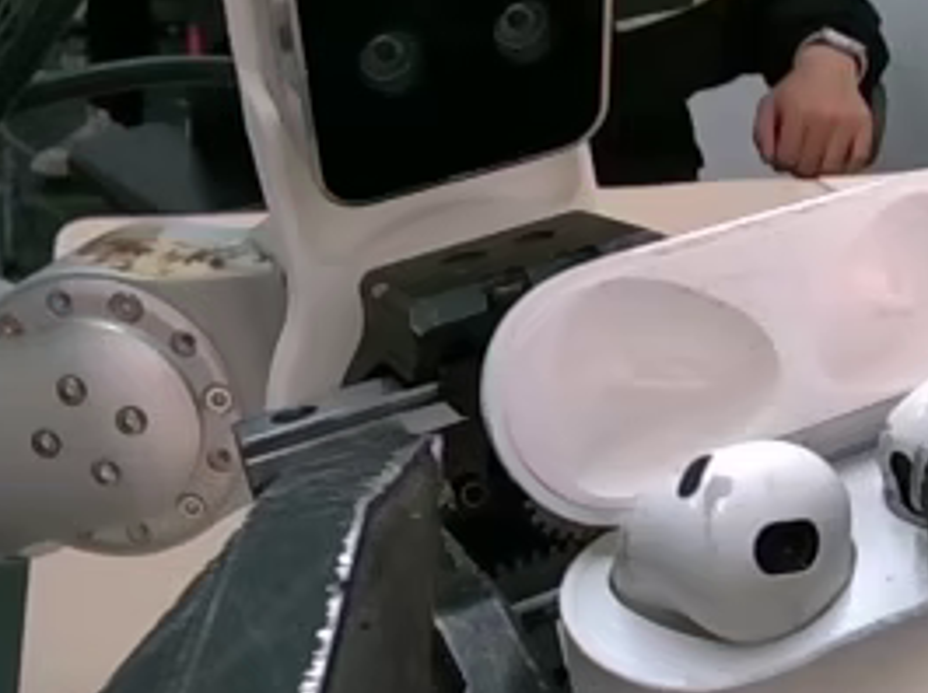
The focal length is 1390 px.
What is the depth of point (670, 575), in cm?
11.0
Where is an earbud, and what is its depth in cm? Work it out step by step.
Pixel: (740, 554)
Opposite edges: (625, 542), (852, 542)
Size in the image = 852 - 625 = 227 px
Physical size ≈ 1.8 cm
Distance from the camera = focal length × physical size / size in the image = 1390 × 1.8 / 227 = 11.0 cm
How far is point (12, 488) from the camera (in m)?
0.250
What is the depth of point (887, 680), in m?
0.111
